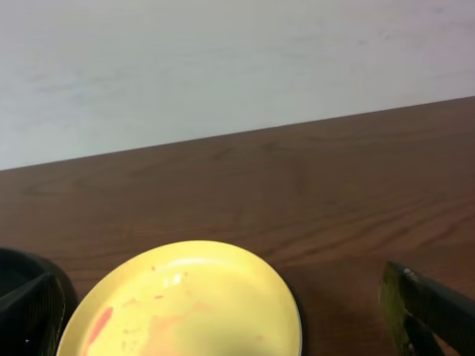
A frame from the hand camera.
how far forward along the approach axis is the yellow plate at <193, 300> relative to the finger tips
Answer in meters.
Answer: 0.153 m.
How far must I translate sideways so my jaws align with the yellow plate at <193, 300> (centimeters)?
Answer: 1.8 cm left.
